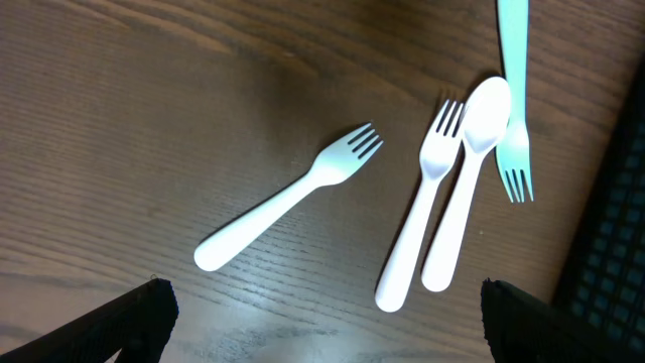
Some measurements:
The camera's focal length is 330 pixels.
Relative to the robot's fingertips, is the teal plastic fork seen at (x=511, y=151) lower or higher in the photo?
higher

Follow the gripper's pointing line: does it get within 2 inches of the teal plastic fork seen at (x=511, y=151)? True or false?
false

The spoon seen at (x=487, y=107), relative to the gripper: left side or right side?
right

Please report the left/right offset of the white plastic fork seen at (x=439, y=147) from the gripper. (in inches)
3.3 inches to the right

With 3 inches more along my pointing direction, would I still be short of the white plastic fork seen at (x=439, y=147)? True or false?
true

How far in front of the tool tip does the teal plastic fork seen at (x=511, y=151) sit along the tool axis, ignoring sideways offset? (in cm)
approx. 15.4 centimetres

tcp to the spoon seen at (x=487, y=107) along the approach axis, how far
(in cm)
approx. 16.0 centimetres

